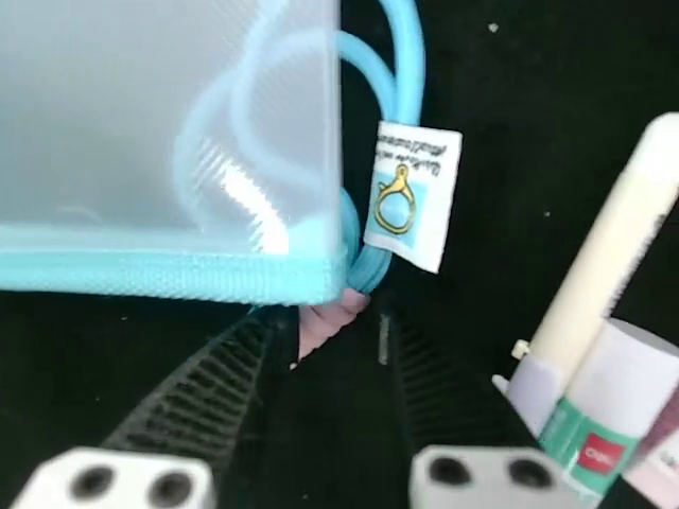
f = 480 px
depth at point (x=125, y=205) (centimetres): 14
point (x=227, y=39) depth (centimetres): 13
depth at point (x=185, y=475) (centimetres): 7
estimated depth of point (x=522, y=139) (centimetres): 12
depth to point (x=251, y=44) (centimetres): 13
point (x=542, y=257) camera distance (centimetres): 12
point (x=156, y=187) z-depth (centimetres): 14
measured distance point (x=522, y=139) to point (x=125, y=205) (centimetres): 11
